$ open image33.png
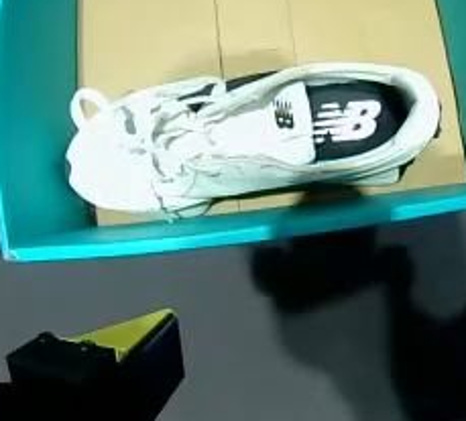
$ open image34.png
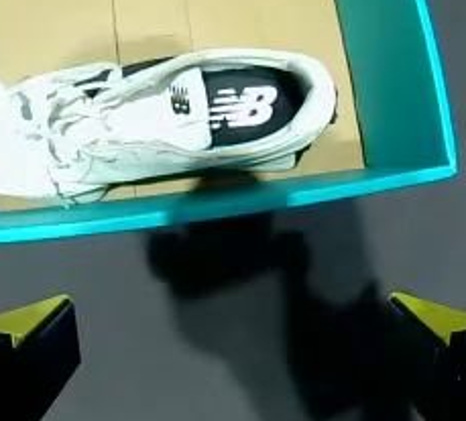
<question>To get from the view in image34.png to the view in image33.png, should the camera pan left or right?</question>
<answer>left</answer>
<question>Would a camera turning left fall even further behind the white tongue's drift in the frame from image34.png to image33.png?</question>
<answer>yes</answer>
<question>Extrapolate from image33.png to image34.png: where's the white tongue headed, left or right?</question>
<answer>left</answer>
